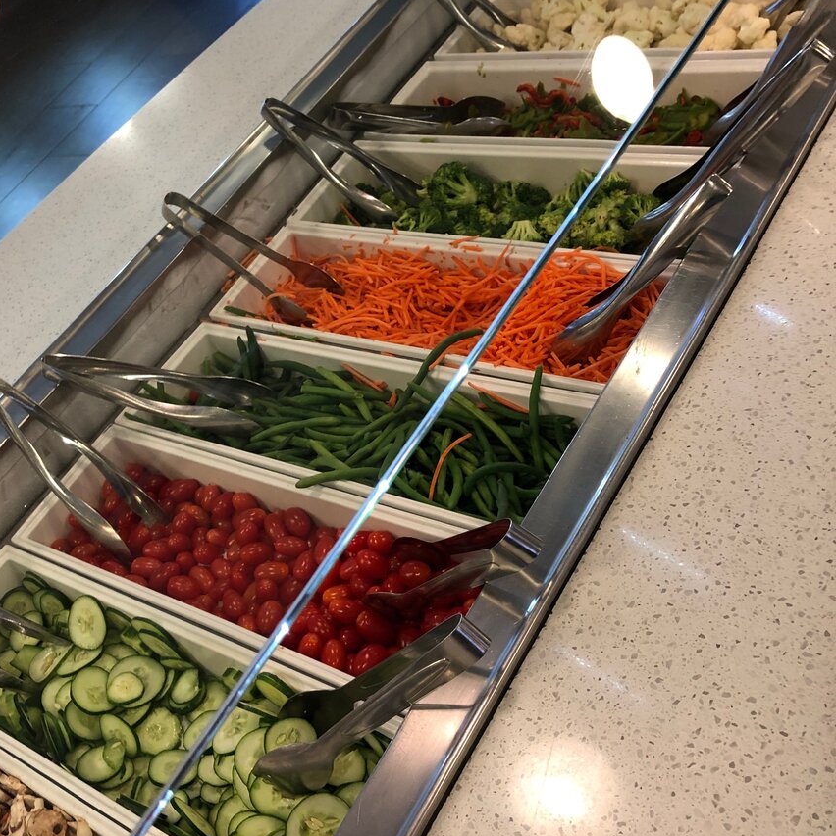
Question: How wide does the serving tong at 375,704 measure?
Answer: approx. 4.1 cm

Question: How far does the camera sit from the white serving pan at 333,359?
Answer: approx. 117.5 cm

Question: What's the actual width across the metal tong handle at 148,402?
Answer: approx. 4.5 cm

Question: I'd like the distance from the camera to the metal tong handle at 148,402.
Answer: approx. 126.8 cm

